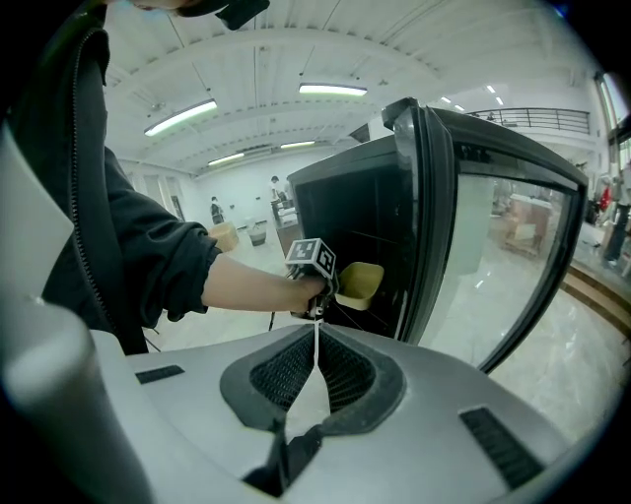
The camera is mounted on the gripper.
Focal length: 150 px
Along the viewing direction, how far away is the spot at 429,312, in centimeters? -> 13.0 centimeters
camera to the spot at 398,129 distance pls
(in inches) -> 3.5 inches
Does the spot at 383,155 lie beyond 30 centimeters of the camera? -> no
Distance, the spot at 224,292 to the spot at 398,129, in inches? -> 11.6 inches
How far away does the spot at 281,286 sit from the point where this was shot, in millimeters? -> 264 millimeters
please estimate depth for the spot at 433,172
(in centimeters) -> 7.6 centimeters
